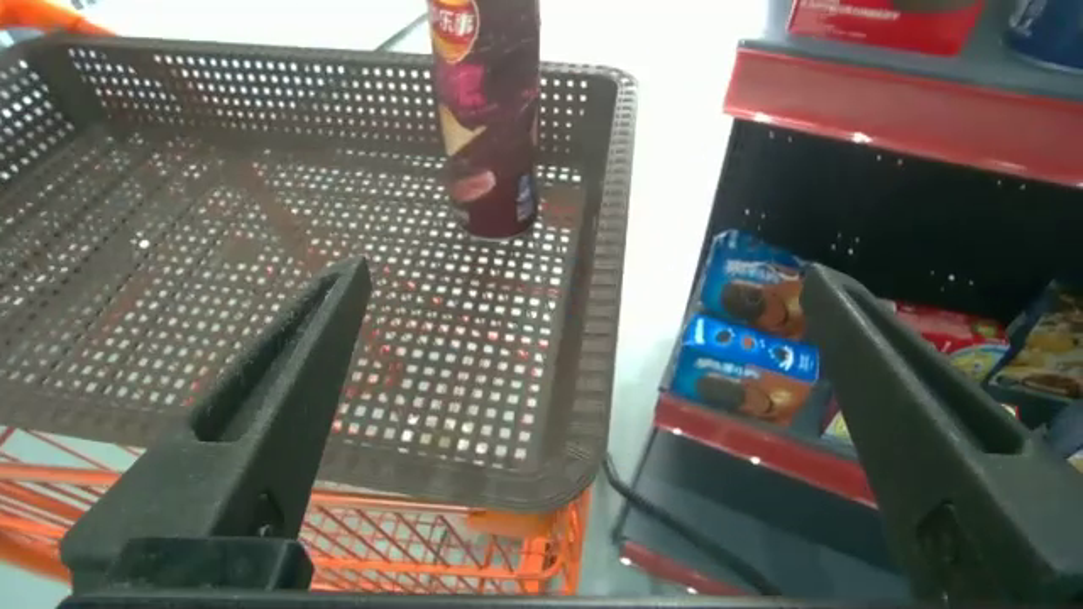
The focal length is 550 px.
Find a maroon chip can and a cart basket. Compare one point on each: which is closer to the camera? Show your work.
Maroon chip can: at (488, 110), depth ≈ 32.1 cm
Cart basket: at (254, 220), depth ≈ 42.1 cm
Depths: 32.1 < 42.1
Answer: maroon chip can
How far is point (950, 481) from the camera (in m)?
0.08
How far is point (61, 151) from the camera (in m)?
0.48
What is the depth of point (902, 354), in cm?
10.0
